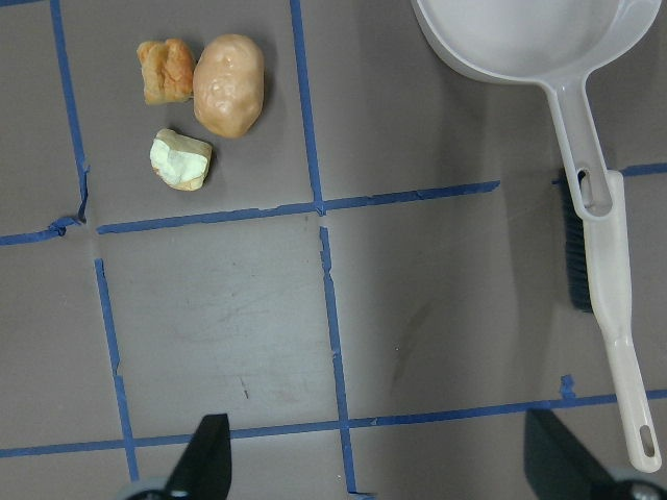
I want to know how far the trash at (227, 85) is from the camera. 0.431 m
What's the 3D distance the trash at (227, 85) to the surface at (36, 359)? 0.363 m
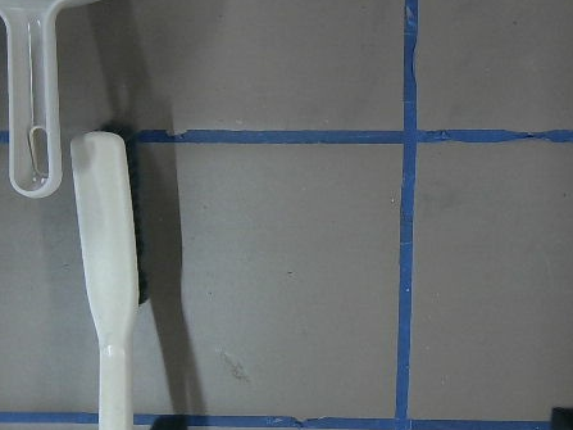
I want to know how far the surface at (215, 351) is from the camera. 0.505 m
What's the 3D distance the surface at (337, 99) to the surface at (215, 351)? 0.230 m
